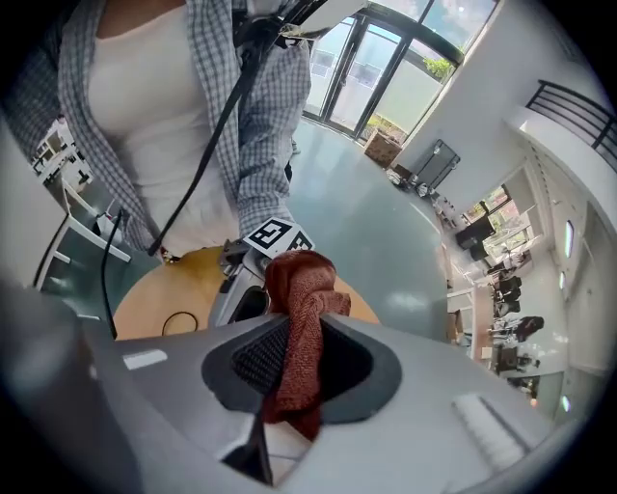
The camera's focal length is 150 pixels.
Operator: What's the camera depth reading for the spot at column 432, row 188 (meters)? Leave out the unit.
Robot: 2.34
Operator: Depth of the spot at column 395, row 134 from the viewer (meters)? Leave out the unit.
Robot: 2.18
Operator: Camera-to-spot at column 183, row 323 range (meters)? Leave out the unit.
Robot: 0.29
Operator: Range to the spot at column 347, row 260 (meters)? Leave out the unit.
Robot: 1.31
